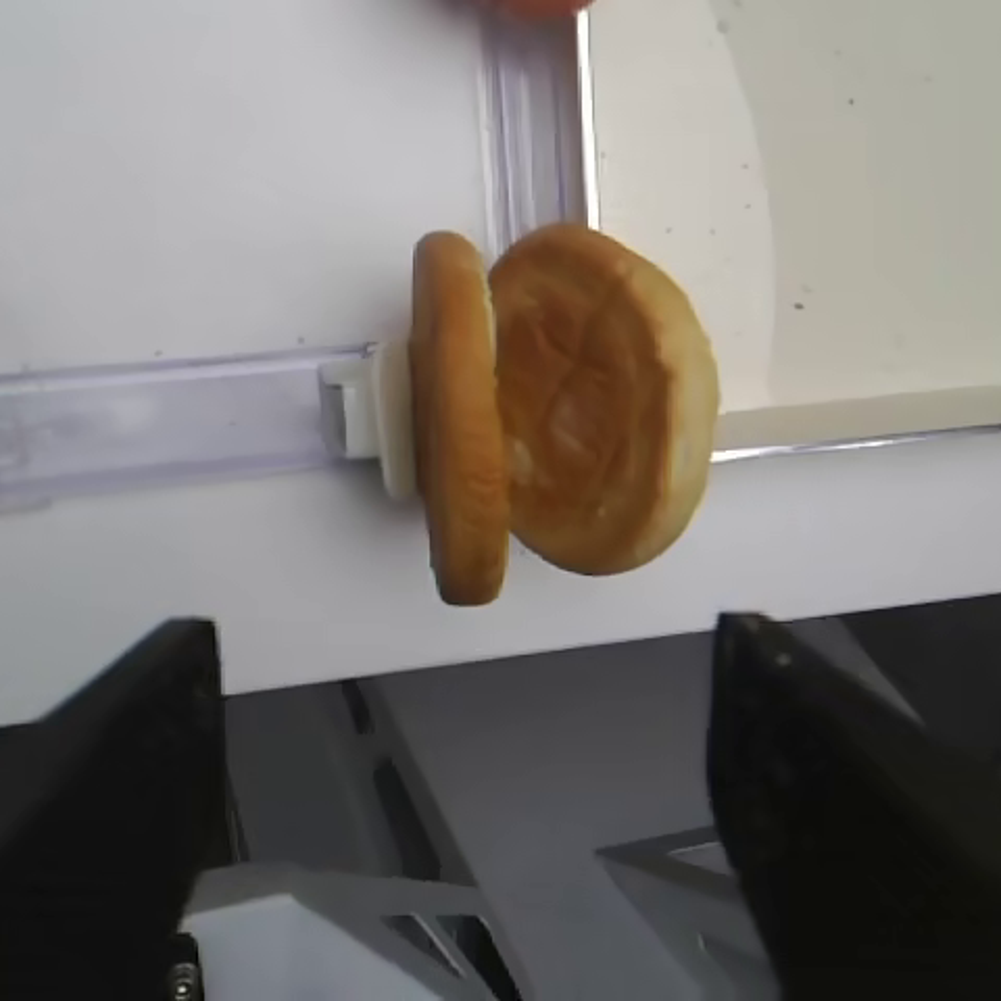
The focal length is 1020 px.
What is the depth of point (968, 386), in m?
0.335
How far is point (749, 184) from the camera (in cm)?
31.1
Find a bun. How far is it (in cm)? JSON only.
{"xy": [605, 359], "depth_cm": 24.1}
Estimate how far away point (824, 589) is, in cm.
33.7
